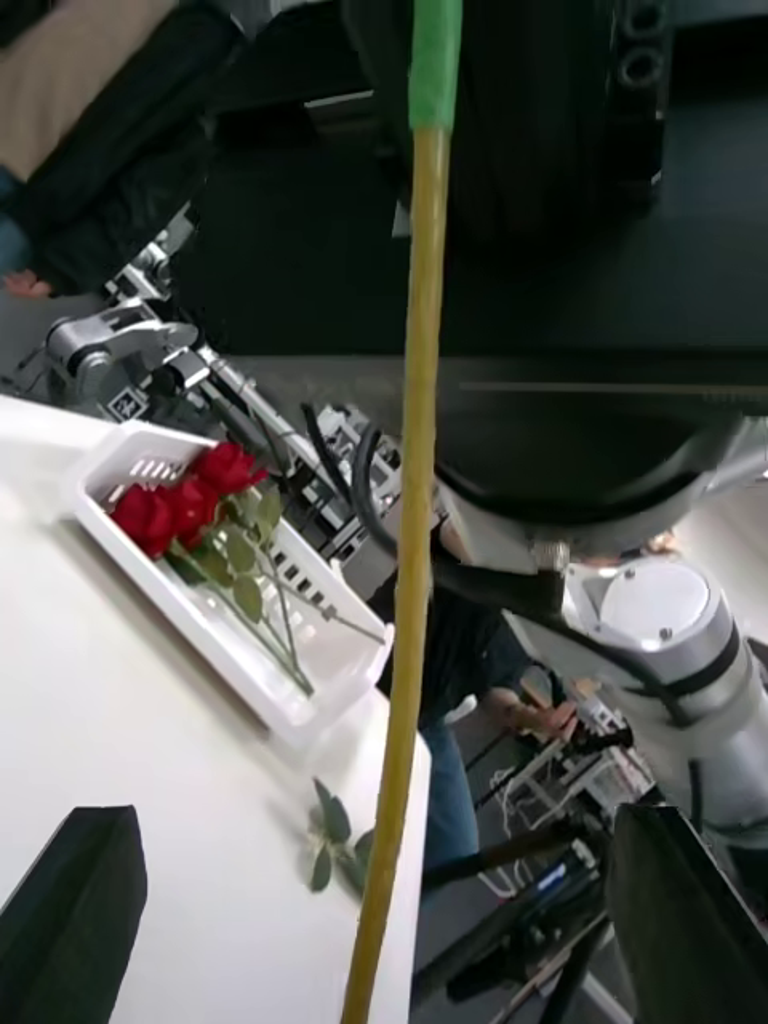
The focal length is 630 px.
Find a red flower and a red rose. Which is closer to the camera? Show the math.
Red flower: at (192, 506), depth ≈ 70.6 cm
Red rose: at (228, 468), depth ≈ 78.7 cm
Compare the depths: 70.6 < 78.7
Answer: red flower
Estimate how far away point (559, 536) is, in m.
0.161
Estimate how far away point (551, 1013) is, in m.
1.150
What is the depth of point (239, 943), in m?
0.395
